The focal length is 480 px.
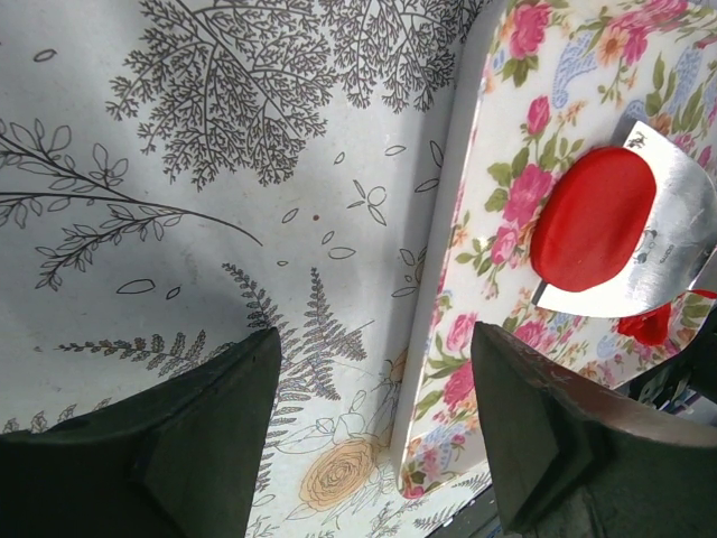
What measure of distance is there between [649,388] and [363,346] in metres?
0.320

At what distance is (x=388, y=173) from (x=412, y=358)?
3.09 inches

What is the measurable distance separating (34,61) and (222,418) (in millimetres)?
77

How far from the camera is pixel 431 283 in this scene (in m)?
0.173

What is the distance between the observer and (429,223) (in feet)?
0.547

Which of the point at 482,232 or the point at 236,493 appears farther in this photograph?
the point at 482,232

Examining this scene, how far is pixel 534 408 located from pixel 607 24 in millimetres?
151

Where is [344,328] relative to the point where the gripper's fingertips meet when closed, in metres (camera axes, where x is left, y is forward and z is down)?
(0.009, 0.019, 0.001)

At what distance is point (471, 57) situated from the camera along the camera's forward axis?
0.445 ft

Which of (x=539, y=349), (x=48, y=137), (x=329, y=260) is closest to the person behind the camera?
(x=48, y=137)

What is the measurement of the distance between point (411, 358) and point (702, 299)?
306 mm

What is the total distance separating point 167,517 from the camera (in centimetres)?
7.5

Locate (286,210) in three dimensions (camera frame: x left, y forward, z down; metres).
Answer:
(0.020, 0.135, -0.016)

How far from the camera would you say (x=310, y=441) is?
0.609 ft

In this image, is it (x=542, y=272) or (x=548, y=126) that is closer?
(x=548, y=126)

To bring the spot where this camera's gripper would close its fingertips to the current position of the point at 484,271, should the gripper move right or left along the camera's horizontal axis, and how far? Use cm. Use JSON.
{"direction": "right", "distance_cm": 4.7}

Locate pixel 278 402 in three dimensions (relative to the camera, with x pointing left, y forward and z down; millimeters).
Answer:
(27, 167, 46)

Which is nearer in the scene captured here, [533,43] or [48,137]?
[48,137]

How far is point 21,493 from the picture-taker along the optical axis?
0.050m

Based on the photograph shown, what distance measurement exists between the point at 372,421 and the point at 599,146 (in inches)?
5.94

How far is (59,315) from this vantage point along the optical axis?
0.379 ft

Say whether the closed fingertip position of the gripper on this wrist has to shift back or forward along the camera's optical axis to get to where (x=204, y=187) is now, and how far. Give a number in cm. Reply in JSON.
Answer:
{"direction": "back", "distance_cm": 2.9}

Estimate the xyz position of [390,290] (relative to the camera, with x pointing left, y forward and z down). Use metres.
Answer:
(-0.012, 0.172, 0.008)

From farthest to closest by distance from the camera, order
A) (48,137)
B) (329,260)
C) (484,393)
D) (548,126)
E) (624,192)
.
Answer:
(624,192), (548,126), (329,260), (484,393), (48,137)

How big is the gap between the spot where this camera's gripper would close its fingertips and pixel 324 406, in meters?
0.047

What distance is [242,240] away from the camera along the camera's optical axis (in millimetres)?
132

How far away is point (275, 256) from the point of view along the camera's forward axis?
0.460 ft
